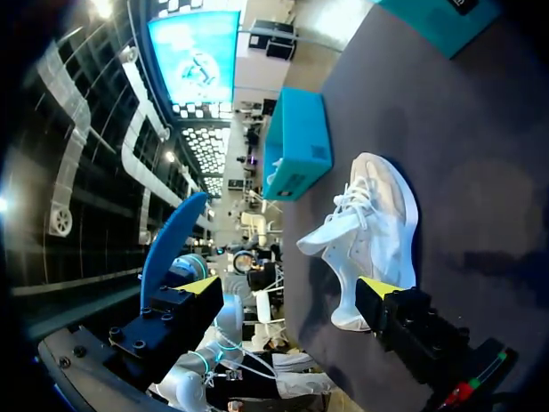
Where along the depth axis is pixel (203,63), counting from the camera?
108.4 centimetres
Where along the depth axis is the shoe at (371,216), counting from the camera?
22.5 centimetres
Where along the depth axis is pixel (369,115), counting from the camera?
32.8 centimetres
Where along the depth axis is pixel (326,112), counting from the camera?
52.9 centimetres
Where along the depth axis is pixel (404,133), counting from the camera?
23.9 centimetres
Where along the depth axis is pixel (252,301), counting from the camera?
290.1 centimetres
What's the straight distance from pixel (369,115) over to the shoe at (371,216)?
24.4 centimetres
